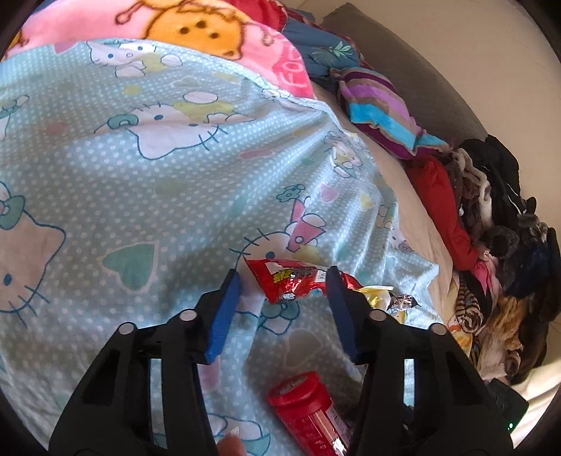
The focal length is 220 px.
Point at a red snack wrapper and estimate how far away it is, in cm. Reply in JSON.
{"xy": [283, 279], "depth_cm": 11.4}
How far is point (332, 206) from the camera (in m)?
0.218
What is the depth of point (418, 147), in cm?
63.0
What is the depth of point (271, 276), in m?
0.113
